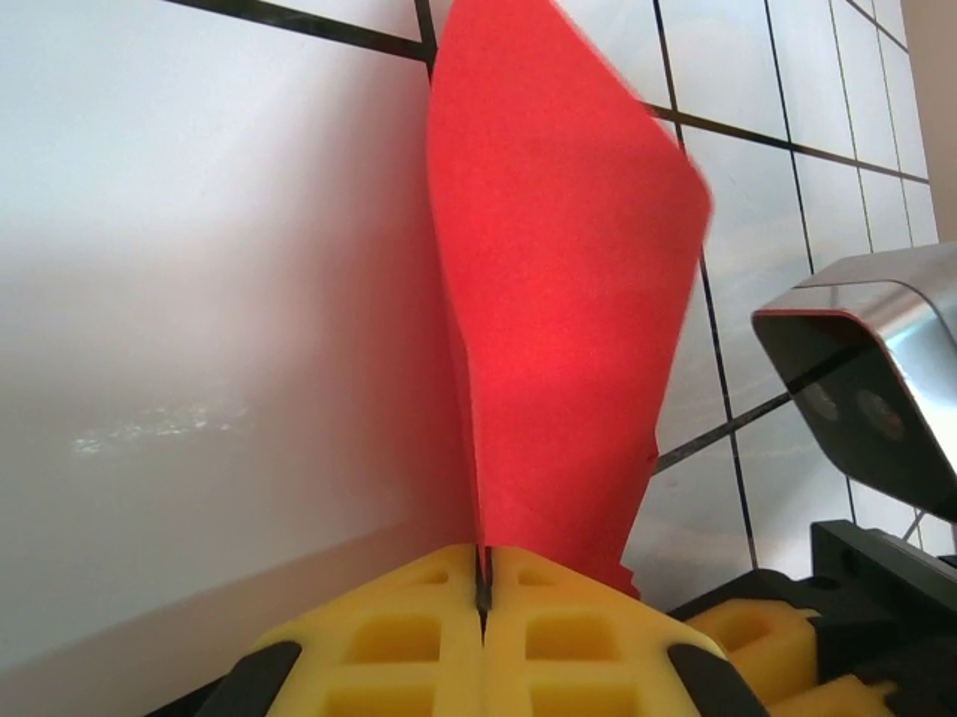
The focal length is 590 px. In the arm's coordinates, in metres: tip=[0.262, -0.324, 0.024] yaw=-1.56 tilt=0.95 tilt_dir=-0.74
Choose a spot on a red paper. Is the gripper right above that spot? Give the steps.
Red paper: at (570, 208)
Going straight down, the gripper lands at: (422, 565)
Gap right in the image ≈ 0.032 m
Gap up in the image ≈ 0.075 m
Image right, in the arm's axes = (cos(yaw), sin(yaw)) = (cos(-1.56), sin(-1.56)) = (0.011, -1.000)
Image up, in the arm's axes = (-sin(yaw), cos(yaw)) = (1.000, 0.011)
Move = gap right × image right + gap up × image up = 0.032 × (0.011, -1.000) + 0.075 × (1.000, 0.011) = (0.075, -0.031) m
Target = tip + move = (0.262, -0.324) + (0.075, -0.031) = (0.337, -0.355) m
Length of the move = √(0.075² + (-0.031)²) = 0.081 m
Lined up (within 0.02 m)? 0.081 ≥ 0.02, so no
